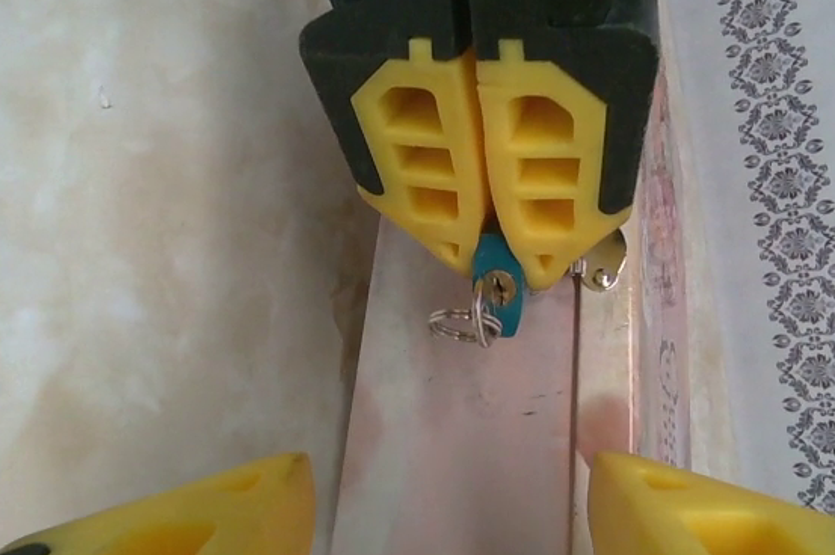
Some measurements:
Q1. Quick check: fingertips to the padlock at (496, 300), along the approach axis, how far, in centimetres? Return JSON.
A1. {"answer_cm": 4.5}

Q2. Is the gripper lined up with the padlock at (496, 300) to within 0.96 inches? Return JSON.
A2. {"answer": true}

